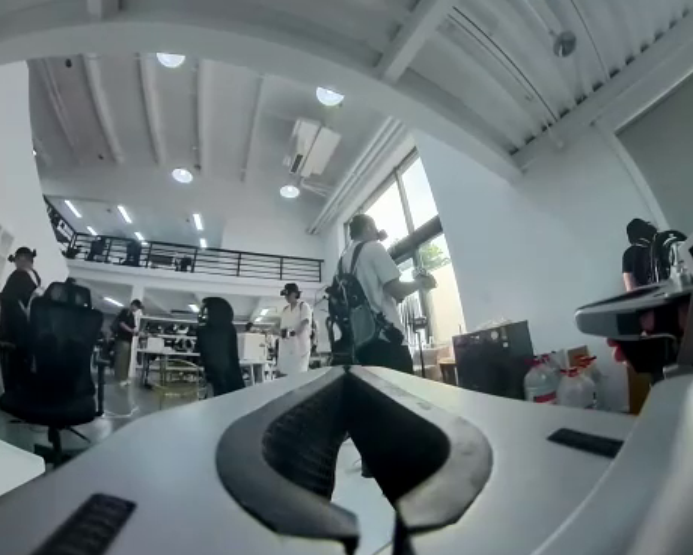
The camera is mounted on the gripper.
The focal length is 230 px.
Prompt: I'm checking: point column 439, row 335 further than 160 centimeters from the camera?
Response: yes

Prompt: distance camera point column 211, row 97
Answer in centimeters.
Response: Point column 211, row 97 sits about 391.3 centimeters away.

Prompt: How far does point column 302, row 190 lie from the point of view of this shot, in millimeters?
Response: About 6984 millimeters from the camera.

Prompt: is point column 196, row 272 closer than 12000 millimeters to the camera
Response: yes

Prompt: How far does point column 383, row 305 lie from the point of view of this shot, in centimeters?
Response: Close to 122.1 centimeters.

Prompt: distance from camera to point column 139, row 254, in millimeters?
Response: Roughly 5172 millimeters.

